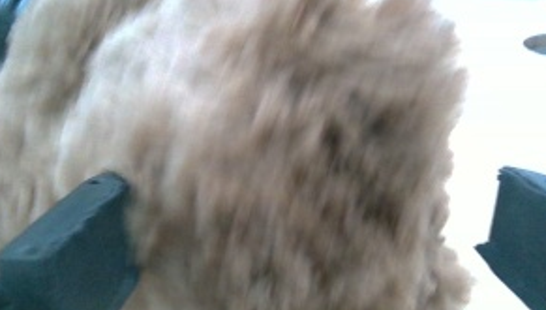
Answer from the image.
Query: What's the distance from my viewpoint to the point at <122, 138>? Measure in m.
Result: approximately 0.094 m
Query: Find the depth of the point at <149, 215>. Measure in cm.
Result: approximately 9.1 cm
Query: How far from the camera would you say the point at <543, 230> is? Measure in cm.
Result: approximately 7.7 cm
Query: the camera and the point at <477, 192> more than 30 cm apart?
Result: no
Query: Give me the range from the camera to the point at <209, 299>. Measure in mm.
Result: approximately 94 mm
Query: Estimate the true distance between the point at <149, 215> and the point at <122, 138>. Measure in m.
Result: approximately 0.019 m
